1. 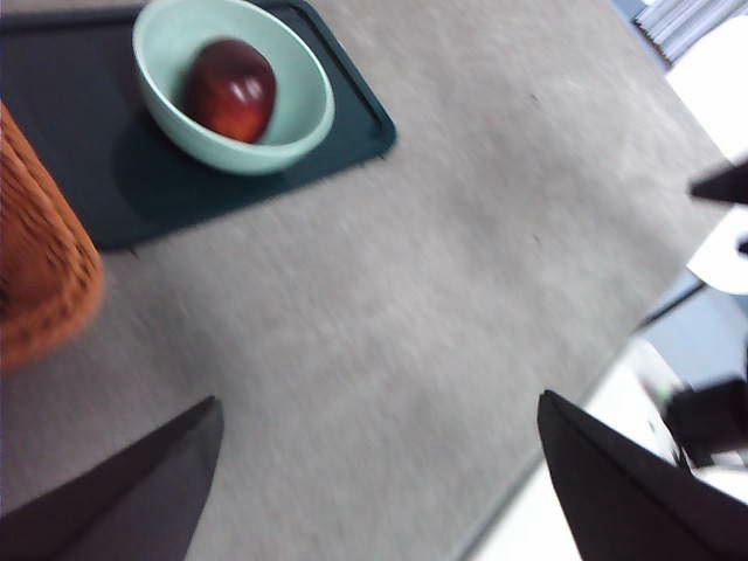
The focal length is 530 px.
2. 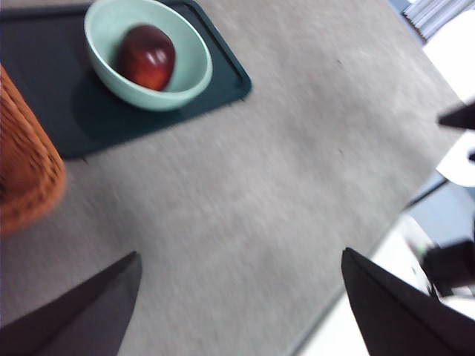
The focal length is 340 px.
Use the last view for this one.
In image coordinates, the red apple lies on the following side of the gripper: left.
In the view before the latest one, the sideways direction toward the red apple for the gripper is left.
